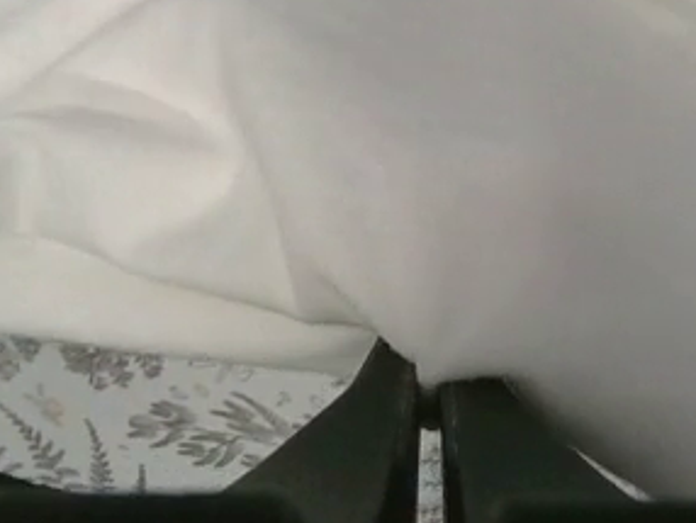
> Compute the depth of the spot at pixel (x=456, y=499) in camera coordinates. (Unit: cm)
About 7.8 cm from the camera.
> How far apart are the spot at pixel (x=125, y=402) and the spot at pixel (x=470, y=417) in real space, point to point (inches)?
approx 11.7 in
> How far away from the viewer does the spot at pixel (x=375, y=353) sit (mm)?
It's roughly 124 mm from the lens.
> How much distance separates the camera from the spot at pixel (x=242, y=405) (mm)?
I'd estimate 355 mm.
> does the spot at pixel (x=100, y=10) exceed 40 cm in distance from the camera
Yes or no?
No.
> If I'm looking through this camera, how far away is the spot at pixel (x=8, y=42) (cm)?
Close to 23.0 cm.
